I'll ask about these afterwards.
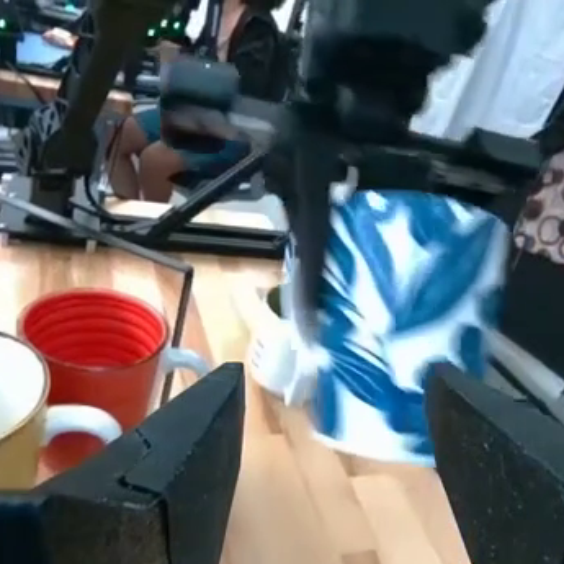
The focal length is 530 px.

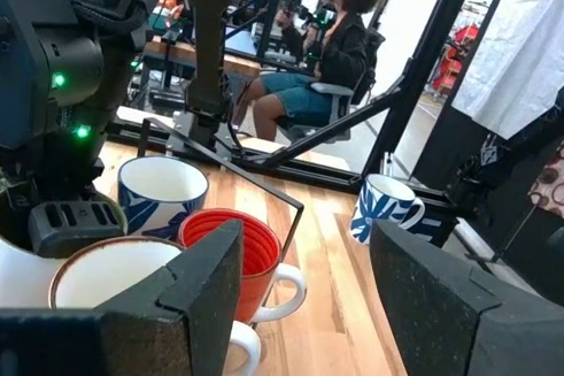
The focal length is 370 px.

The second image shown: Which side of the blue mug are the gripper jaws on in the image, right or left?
right
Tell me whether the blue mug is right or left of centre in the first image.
right
